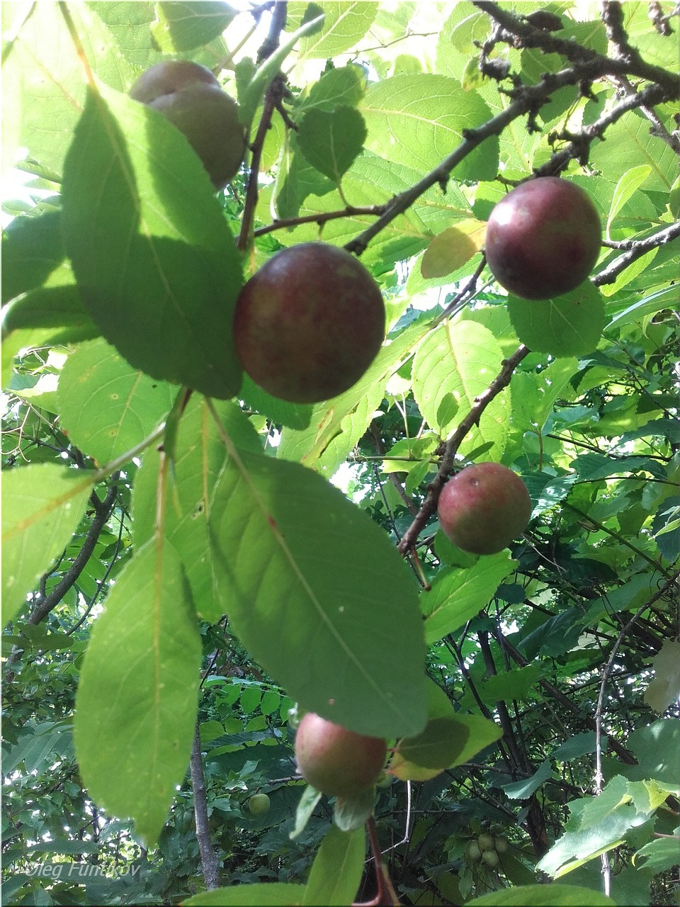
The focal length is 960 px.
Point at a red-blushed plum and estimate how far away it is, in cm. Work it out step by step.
Pixel: (308, 322)
Opposite edges: (278, 397), (343, 249)
Size in pixels = sqrt((343 - 278)**2 + (397 - 249)**2) = 162 px
Actual size ~ 3.3 cm
Depth = focal length * actual size / size in pixels = 960 * 3.3 / 162 = 19.6 cm
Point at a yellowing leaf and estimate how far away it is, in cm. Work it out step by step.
Pixel: (452, 249)
Opposite edges: (421, 274), (484, 223)
Size in pixels = sqrt((484 - 421)**2 + (274 - 223)**2) = 81 px
Actual size ~ 2.3 cm
Depth = focal length * actual size / size in pixels = 960 * 2.3 / 81 = 27.3 cm
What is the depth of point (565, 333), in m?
0.315
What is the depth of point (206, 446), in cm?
23.6
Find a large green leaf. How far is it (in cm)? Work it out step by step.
Pixel: (151, 246)
Opposite edges: (96, 91), (213, 395)
Size in pixels = sqrt((213 - 96)**2 + (395 - 91)**2) = 326 px
Actual size ~ 6.6 cm
Depth = focal length * actual size / size in pixels = 960 * 6.6 / 326 = 19.4 cm
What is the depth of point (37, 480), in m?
0.221
